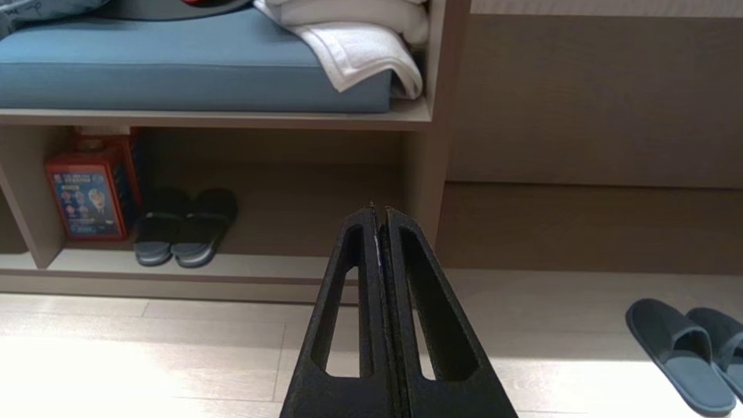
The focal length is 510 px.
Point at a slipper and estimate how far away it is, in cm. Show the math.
Location: (672, 338)
Opposite edges: (642, 299), (730, 410)
Span in the image = sqrt((730 - 642)^2 + (410 - 299)^2) = 142 px
Physical span ≈ 26.3 cm
Distance from the camera = focal length * physical span / span in the image = 510 * 26.3 / 142 = 94.5 cm
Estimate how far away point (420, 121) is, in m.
0.874
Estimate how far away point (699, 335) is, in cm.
96.7
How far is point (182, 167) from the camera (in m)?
1.441
